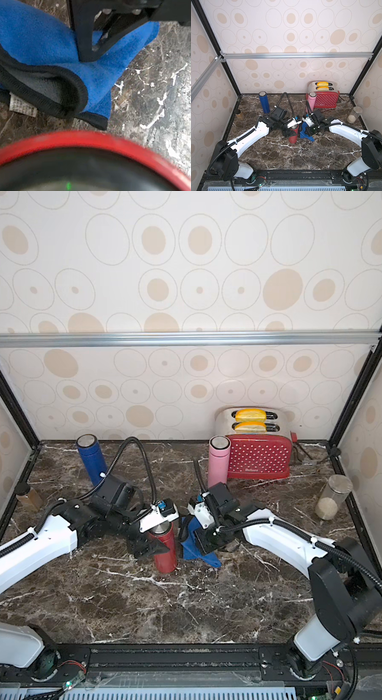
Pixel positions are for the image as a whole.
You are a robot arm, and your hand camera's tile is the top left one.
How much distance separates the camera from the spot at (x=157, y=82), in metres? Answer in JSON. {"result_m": 0.276}
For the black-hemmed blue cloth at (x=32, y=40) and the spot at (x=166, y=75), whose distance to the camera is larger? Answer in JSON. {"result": "spot at (x=166, y=75)"}
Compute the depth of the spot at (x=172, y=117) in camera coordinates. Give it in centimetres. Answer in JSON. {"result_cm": 27.1}
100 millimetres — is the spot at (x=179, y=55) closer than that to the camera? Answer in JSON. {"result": false}
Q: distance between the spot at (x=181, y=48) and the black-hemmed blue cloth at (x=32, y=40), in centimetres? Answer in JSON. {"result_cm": 19.1}
